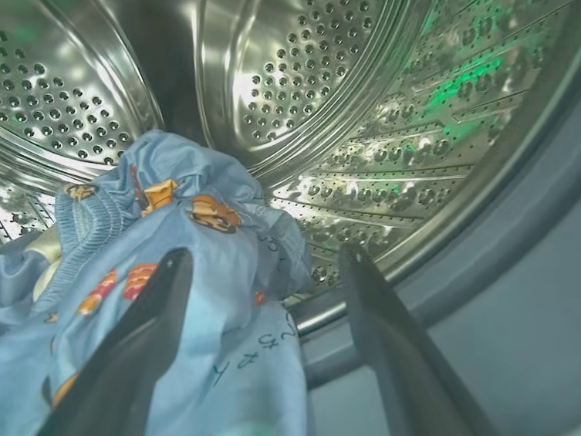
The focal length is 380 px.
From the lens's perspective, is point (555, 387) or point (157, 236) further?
point (157, 236)

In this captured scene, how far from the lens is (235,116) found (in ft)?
1.329

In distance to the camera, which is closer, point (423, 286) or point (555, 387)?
point (555, 387)

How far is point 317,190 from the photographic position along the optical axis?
1.302ft

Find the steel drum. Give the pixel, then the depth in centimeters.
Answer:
(15, 57), 32.6 centimeters

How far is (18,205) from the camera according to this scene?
13.66 inches

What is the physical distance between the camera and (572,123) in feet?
0.388

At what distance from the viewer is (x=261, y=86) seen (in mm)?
393

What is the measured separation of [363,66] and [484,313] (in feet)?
1.083

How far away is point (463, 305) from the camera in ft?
0.448

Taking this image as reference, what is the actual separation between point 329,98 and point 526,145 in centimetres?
30.0

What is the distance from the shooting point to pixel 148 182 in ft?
0.642

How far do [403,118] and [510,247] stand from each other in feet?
0.829

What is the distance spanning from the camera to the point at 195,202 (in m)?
0.184

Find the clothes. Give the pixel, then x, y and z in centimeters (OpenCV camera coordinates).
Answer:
(214, 228), at (-3.6, 0.5, 17.5)

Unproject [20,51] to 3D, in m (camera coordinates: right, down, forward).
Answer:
(-0.246, -0.152, 0.324)

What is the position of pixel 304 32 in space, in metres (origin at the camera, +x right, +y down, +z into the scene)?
(0.014, -0.185, 0.371)

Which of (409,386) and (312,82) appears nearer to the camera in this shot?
(409,386)

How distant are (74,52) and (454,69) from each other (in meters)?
0.338
